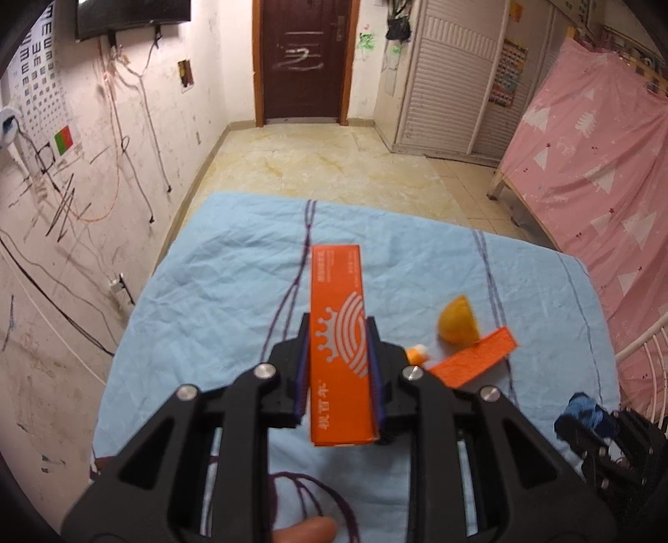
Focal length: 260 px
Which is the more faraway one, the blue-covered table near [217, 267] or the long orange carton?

The blue-covered table

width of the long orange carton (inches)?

Approx. 0.9 inches

